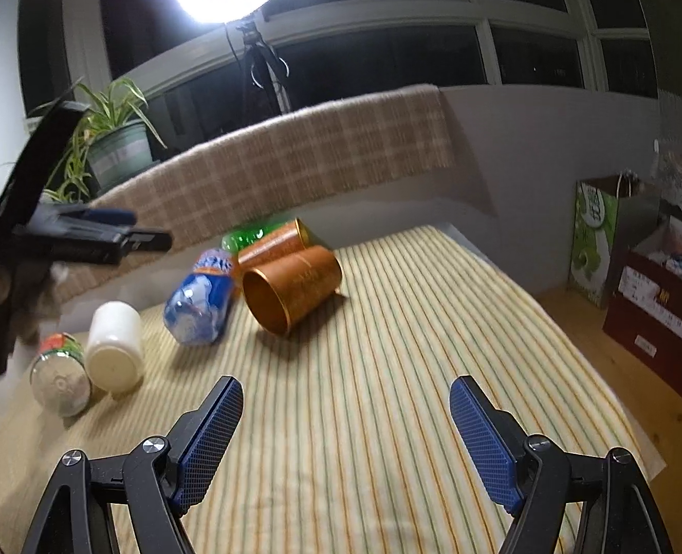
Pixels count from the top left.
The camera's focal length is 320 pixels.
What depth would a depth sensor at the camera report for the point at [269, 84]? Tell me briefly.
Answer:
The camera sees the point at [269, 84] at a depth of 18.5in.
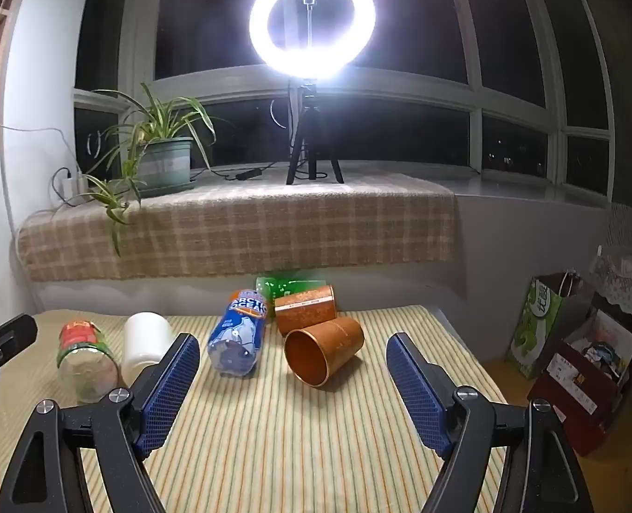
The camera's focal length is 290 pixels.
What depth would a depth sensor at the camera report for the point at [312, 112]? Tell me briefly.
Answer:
The camera sees the point at [312, 112] at a depth of 19.5in.
